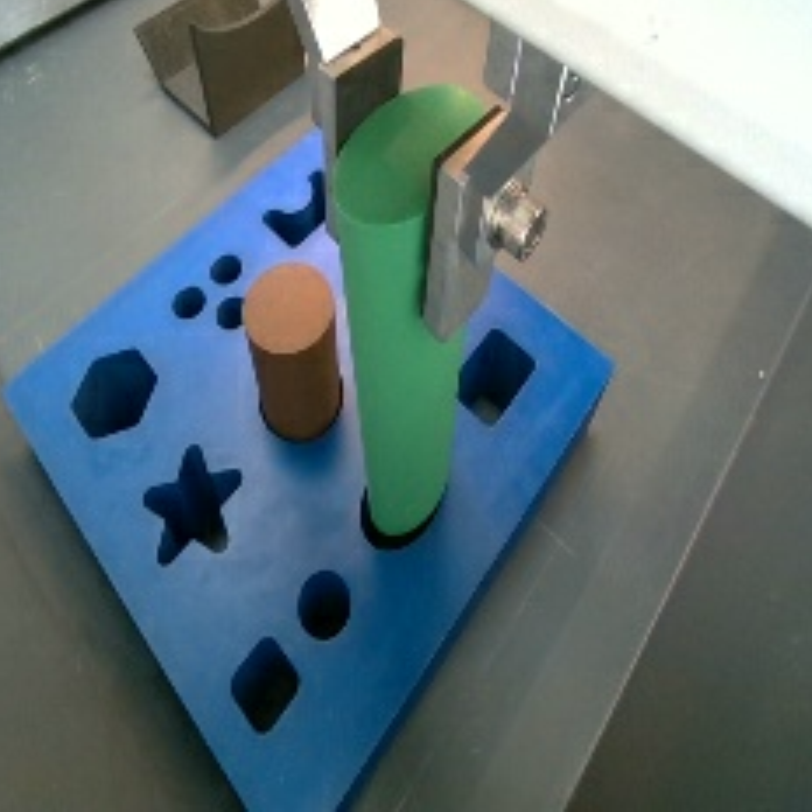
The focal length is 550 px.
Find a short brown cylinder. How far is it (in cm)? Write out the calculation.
Location: (288, 313)
Endpoints: (255, 360), (334, 345)
Size in the image = √((334 − 255)² + (360 − 345)²) = 80 px
Real size ≈ 3.4 cm
Distance = focal length × real size / size in the image = 550 × 3.4 / 80 = 23.4 cm
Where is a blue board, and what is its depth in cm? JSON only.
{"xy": [243, 558], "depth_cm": 24.3}
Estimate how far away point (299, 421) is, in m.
0.261
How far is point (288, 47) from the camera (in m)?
0.475
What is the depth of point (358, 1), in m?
0.126
